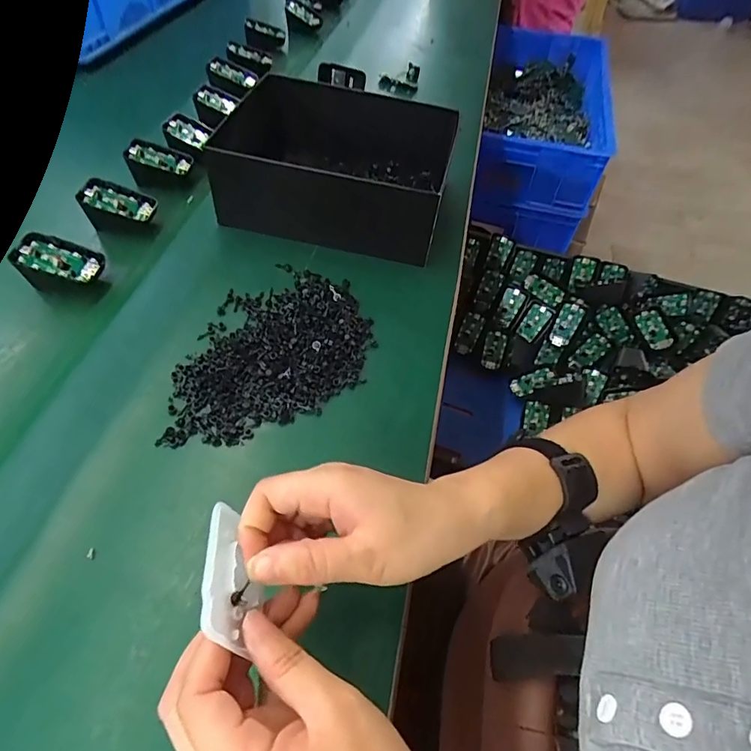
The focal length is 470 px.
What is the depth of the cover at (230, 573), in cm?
22.9
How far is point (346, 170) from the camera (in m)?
0.481
